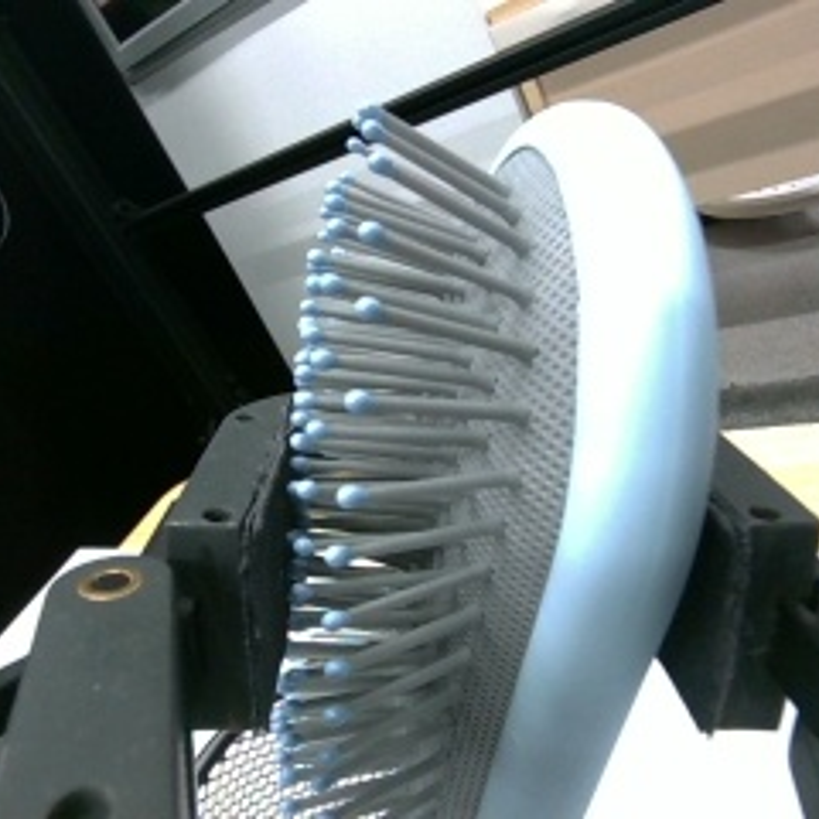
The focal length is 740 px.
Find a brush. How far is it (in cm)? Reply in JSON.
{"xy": [506, 418], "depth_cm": 8.0}
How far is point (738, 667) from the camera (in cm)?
7.8
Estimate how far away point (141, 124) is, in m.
1.265
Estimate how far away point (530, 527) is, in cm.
7.7
